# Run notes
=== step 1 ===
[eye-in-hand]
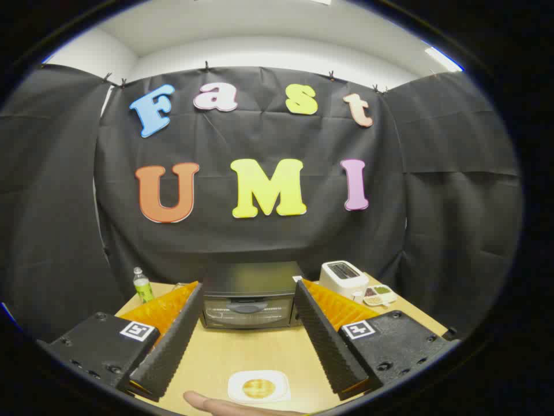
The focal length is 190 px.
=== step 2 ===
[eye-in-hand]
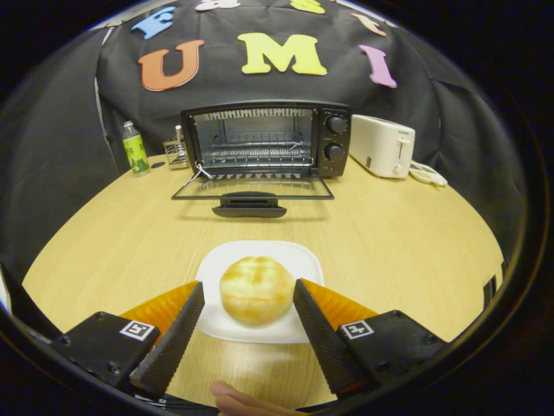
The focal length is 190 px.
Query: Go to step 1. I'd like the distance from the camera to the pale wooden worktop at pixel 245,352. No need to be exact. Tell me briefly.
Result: 37 cm.
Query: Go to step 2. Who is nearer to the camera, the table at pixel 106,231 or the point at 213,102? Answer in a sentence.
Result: It's the table at pixel 106,231.
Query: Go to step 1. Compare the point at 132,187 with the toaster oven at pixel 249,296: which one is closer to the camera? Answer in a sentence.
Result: I'd say the toaster oven at pixel 249,296.
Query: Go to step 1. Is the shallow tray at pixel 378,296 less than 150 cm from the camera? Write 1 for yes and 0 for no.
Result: 1
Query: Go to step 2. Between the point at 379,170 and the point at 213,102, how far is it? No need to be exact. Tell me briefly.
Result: Close to 63 cm.
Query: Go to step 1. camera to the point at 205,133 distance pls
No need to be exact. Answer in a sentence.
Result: Its depth is about 84 cm.
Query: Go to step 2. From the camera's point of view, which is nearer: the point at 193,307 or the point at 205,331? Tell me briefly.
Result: Closer: the point at 193,307
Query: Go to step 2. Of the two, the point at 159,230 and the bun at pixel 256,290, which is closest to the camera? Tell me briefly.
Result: Going with the bun at pixel 256,290.
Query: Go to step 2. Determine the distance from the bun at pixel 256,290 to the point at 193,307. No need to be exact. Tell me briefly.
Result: Approximately 6 cm.
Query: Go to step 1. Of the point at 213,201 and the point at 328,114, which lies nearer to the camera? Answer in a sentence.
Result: That would be the point at 213,201.
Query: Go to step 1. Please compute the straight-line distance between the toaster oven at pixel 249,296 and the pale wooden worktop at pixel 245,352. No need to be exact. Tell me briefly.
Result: 21 cm
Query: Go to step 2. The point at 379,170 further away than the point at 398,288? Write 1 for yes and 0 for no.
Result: 1
